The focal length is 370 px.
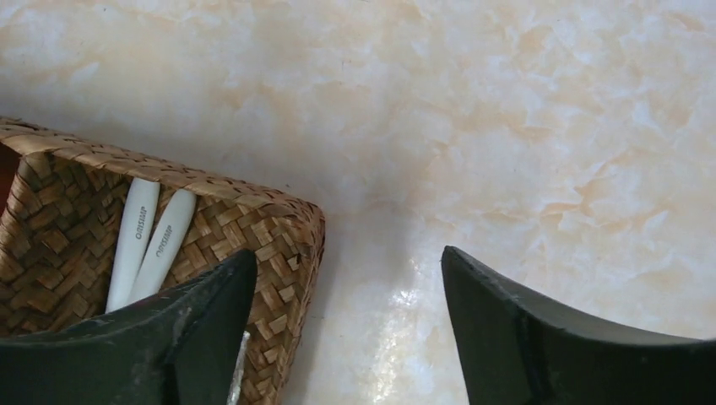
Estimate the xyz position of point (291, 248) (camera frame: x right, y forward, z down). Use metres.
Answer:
(-0.038, 0.209, 0.025)

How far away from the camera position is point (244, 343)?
0.208 meters

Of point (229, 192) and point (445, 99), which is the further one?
point (445, 99)

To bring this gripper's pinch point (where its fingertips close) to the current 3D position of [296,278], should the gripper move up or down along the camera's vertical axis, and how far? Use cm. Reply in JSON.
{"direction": "down", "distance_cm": 2.2}

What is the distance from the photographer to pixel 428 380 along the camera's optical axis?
0.220 m

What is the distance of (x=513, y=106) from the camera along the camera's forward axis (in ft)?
0.715

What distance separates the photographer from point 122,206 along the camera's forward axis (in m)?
0.197

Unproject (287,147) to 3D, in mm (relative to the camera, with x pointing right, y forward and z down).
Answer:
(-41, 212, -34)

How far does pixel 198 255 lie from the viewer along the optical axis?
0.680ft

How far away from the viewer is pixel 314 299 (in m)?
0.216

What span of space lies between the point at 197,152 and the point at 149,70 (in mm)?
54

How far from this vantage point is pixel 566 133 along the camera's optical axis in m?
0.220

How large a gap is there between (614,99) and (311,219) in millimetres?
197

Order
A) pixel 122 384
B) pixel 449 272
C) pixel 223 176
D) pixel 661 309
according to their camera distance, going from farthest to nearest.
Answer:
pixel 661 309
pixel 223 176
pixel 449 272
pixel 122 384

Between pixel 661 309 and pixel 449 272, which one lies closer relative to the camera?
pixel 449 272

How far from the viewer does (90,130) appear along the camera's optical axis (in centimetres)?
20.7

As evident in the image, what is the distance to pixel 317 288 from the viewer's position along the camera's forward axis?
0.707ft

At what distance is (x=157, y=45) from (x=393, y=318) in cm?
21.0

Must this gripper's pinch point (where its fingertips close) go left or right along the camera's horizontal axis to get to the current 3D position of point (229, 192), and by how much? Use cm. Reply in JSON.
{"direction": "left", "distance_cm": 4.9}

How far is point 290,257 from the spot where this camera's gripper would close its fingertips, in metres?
0.071

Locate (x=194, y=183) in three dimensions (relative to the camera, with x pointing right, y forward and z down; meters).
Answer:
(-0.066, 0.146, -0.009)

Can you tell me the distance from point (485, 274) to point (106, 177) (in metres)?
0.187

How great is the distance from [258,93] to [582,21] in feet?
0.652

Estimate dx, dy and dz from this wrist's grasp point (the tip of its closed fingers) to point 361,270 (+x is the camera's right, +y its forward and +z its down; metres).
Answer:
(0.006, 0.068, 0.018)

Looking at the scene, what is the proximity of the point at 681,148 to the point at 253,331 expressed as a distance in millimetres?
283

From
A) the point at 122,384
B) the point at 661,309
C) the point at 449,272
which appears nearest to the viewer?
the point at 122,384
